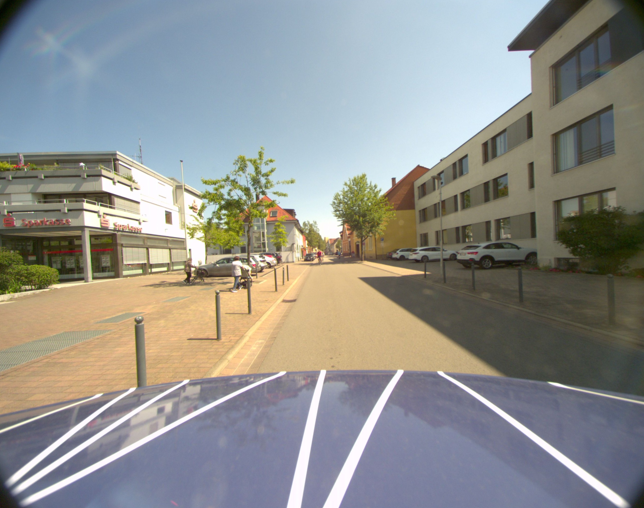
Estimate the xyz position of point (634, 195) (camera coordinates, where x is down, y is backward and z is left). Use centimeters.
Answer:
(-212, -825, -1140)

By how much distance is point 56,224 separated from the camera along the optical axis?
45.4 ft

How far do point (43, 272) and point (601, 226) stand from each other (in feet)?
78.5

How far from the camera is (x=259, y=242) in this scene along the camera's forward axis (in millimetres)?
41554

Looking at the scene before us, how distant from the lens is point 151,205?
20830 millimetres

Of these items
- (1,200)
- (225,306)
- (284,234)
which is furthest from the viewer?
(284,234)

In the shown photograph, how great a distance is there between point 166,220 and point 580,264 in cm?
3134

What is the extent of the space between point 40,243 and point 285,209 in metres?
31.0

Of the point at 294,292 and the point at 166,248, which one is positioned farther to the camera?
the point at 166,248

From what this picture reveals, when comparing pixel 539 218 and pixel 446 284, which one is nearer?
pixel 446 284

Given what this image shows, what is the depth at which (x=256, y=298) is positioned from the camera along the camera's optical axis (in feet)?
28.9

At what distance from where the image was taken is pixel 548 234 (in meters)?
11.4

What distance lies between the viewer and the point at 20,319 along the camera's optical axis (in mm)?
6585

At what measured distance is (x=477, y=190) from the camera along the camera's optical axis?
20.0 metres

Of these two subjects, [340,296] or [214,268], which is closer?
[340,296]

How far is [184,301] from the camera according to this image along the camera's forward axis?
28.3 feet

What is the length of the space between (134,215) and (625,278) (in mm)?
28367

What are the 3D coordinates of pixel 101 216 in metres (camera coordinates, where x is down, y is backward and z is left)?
(-2.42, -14.98, 14.34)

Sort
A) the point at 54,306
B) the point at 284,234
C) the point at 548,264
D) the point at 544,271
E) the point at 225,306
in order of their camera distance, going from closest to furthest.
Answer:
the point at 225,306
the point at 54,306
the point at 544,271
the point at 548,264
the point at 284,234

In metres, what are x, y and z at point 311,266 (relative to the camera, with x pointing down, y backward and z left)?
(1.51, -27.48, 1.25)

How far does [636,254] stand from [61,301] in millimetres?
21621

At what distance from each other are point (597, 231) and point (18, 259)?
2329cm

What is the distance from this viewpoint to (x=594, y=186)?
945cm
